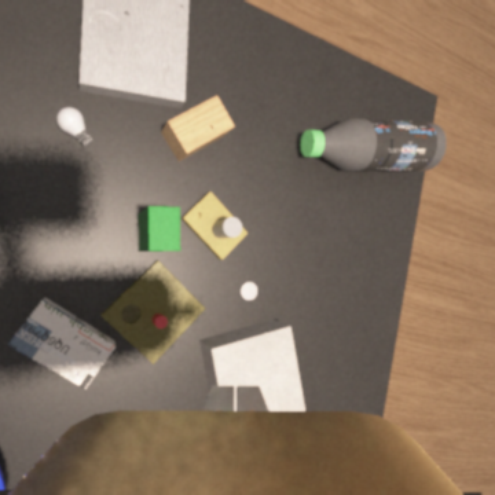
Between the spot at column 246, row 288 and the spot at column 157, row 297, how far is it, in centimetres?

11 centimetres

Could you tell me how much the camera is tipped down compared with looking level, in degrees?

67 degrees

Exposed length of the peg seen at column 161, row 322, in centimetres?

2 centimetres

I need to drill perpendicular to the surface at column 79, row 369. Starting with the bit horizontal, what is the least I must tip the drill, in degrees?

90 degrees

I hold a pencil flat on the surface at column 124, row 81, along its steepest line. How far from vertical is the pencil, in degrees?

90 degrees

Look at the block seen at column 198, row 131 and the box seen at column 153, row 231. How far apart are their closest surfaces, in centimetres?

6 centimetres

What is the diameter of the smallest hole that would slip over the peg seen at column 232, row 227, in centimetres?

2 centimetres

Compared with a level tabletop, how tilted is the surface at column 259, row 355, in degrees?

0 degrees

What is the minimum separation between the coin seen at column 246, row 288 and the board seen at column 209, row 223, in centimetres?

4 centimetres

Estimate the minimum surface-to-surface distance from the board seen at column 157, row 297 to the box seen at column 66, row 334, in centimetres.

1 centimetre

